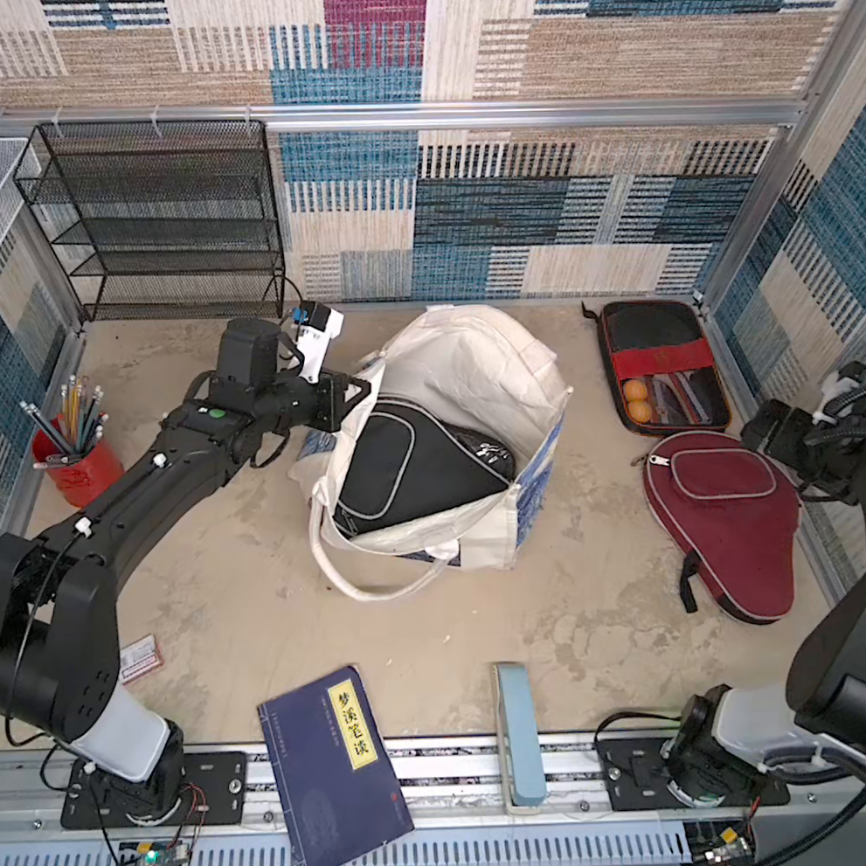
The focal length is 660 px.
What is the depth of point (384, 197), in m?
1.094
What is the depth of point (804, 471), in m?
0.759
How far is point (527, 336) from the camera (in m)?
0.854
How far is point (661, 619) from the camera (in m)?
0.869
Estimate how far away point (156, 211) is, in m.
1.110
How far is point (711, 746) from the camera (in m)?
0.653
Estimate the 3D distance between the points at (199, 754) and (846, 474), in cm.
74.1
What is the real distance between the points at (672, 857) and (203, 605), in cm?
61.0
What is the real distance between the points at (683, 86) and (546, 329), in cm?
43.7
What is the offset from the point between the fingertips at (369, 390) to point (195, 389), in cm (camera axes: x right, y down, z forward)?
-18.1, -0.6, -15.5
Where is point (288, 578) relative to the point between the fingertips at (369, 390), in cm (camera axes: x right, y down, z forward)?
-11.0, 26.2, 6.6
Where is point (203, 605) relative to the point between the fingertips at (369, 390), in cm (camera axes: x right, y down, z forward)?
-22.1, 28.7, 3.7
